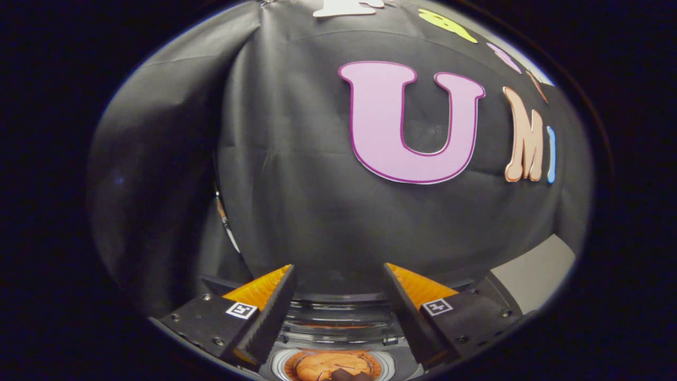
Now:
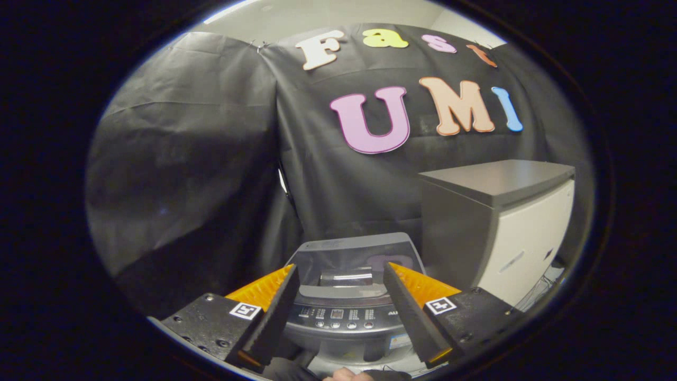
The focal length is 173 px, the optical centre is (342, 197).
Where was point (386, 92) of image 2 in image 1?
[455, 83]
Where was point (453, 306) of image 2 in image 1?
on the gripper
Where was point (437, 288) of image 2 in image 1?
on the gripper
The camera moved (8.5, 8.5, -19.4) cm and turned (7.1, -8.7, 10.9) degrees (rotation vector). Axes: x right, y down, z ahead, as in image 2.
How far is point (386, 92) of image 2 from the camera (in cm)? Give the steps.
Same point in image 1: (455, 83)
Lens distortion: too large to triangulate
Depth: about 42.6 cm
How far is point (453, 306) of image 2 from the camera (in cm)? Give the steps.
Same point in image 1: it moves with the camera, so can't triangulate
Depth: about 5.9 cm
